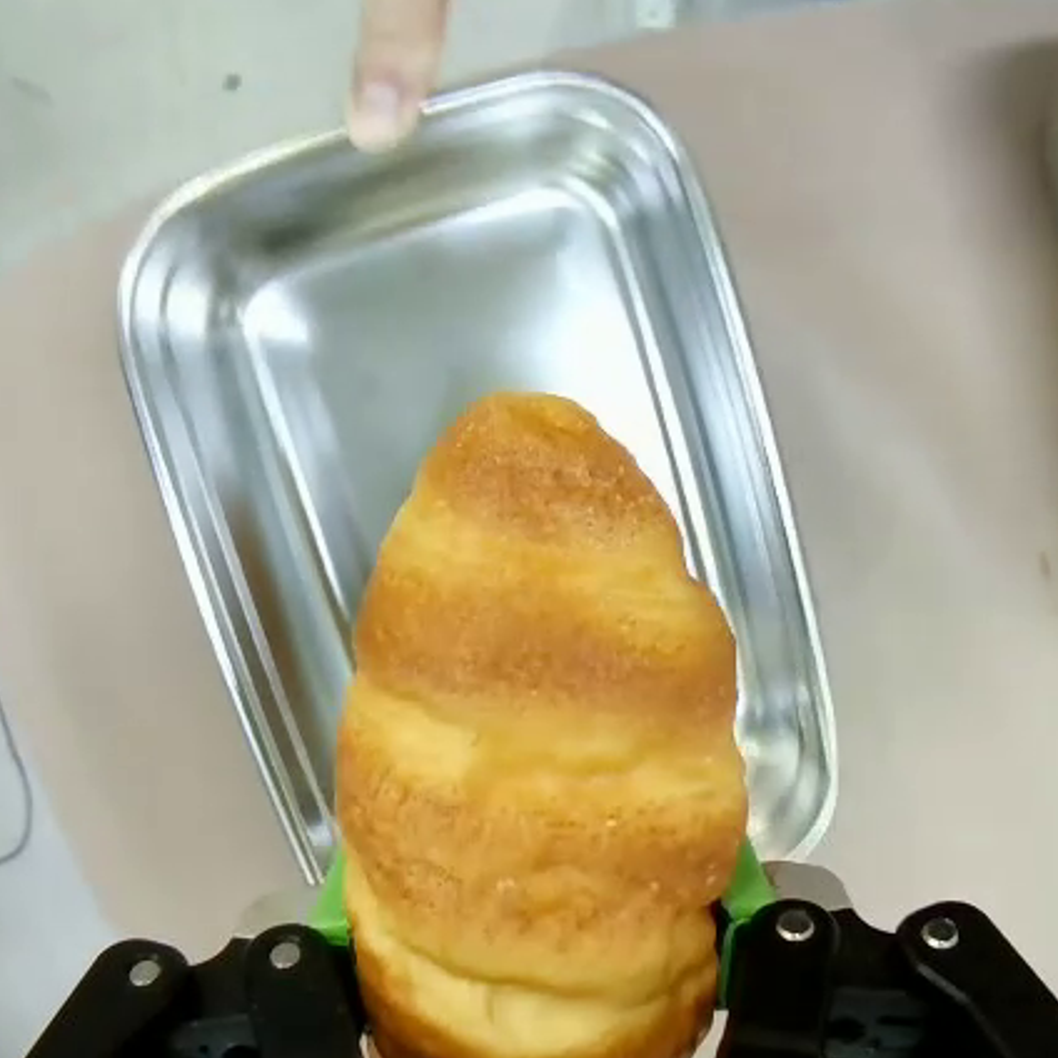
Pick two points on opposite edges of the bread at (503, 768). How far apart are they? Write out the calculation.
Physical span ≈ 4.9 cm
Edge pixels: (338, 768), (744, 768)
Span in the image = 744 - 338 = 406 px
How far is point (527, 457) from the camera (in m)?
0.100
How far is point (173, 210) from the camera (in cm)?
17.5
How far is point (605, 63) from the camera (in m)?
0.212
